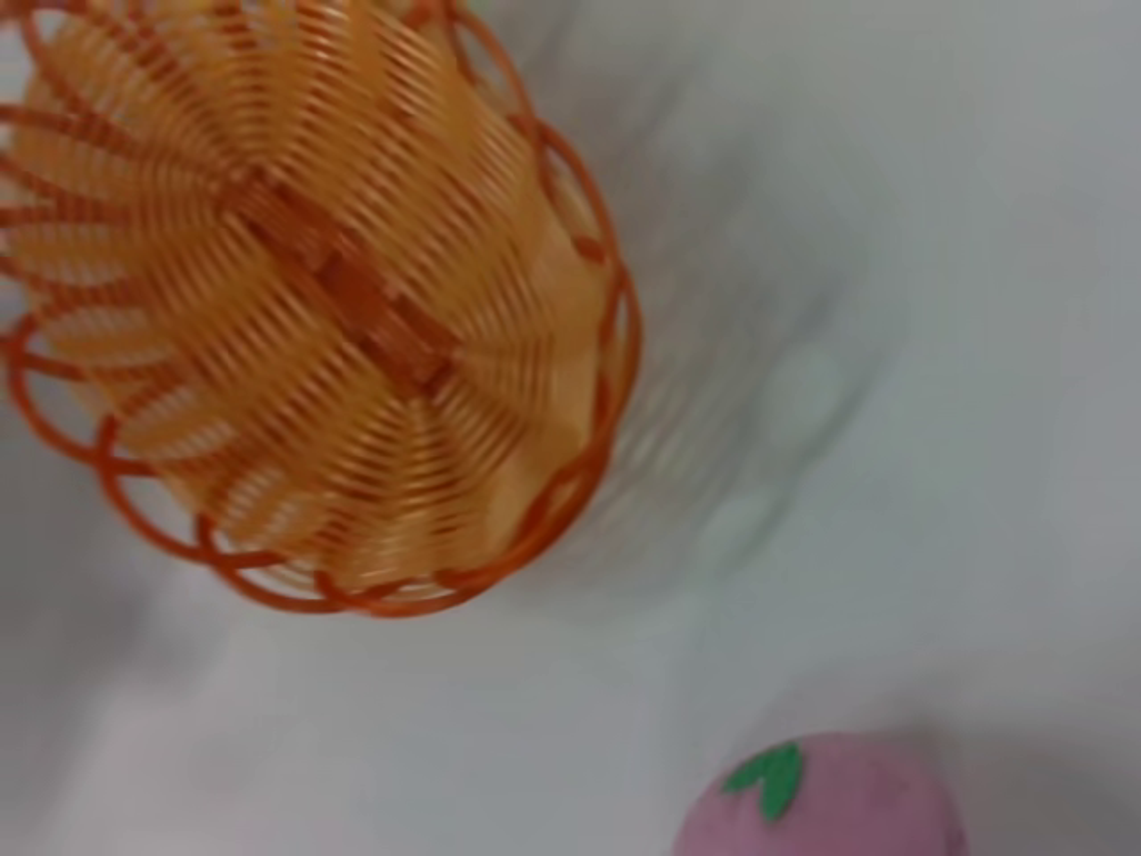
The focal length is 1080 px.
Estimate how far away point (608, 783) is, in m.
0.230
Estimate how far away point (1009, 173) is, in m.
0.224
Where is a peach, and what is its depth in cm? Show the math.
Location: (838, 812)
Edge pixels: (703, 794), (952, 794)
Size in the image = 952 - 703 = 249 px
True size ≈ 4.2 cm
Depth = focal length * true size / size in the image = 1080 * 4.2 / 249 = 18.2 cm
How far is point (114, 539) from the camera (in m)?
0.273
